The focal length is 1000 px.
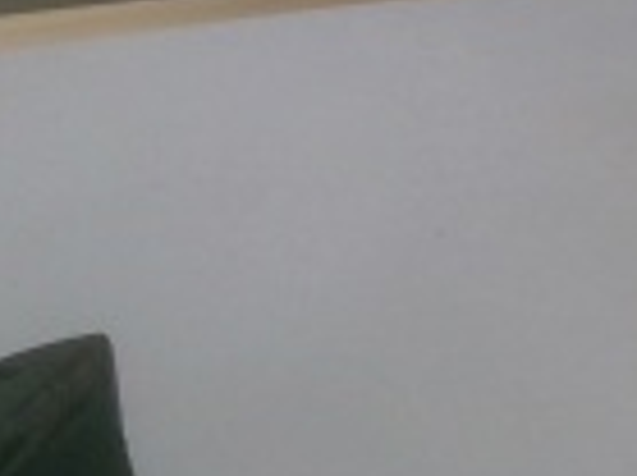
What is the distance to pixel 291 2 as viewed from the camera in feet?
1.846

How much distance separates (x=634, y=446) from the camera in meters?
0.221

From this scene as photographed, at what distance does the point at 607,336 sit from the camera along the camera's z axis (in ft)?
0.849

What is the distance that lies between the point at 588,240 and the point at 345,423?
116 mm

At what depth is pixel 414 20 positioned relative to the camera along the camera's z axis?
47.0 cm

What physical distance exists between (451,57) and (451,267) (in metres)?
0.174

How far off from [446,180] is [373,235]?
0.153 feet

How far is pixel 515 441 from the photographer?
22.1 cm

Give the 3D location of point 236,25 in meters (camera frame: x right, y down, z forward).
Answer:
(-0.033, -0.091, 0.447)

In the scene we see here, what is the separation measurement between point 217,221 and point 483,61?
178 mm

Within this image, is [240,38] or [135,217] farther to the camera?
[240,38]

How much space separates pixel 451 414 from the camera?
0.229 meters

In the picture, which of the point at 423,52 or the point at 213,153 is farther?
the point at 423,52

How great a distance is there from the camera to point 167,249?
0.947 feet

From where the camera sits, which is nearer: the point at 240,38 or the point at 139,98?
the point at 139,98

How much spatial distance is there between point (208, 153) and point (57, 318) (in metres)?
0.099

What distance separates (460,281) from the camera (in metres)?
0.279

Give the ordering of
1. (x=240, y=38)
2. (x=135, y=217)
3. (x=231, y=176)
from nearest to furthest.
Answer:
1. (x=135, y=217)
2. (x=231, y=176)
3. (x=240, y=38)

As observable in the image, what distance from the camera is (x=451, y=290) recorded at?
0.275m

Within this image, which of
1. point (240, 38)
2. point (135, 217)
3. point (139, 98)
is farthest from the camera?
point (240, 38)

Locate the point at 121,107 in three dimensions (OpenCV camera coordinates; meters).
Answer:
(-0.067, -0.045, 0.367)

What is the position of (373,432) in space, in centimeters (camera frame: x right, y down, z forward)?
(1.3, 4.4, 22.3)

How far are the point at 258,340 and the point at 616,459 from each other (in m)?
0.092
